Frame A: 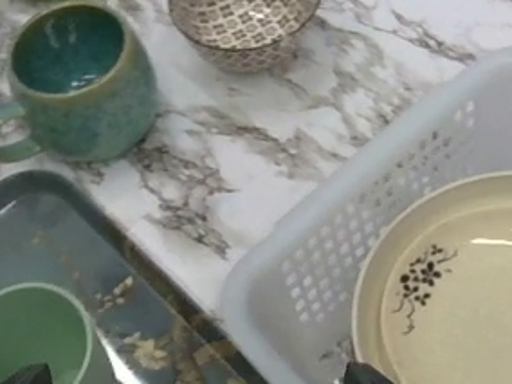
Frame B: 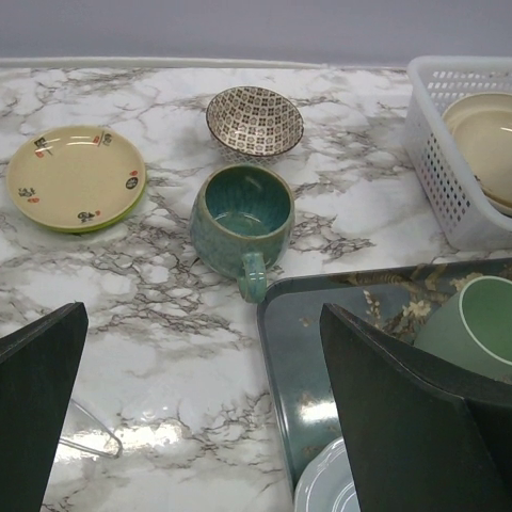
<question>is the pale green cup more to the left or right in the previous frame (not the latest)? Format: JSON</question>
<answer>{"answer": "left"}</answer>
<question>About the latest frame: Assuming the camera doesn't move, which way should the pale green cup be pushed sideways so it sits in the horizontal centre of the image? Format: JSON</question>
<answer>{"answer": "left"}</answer>
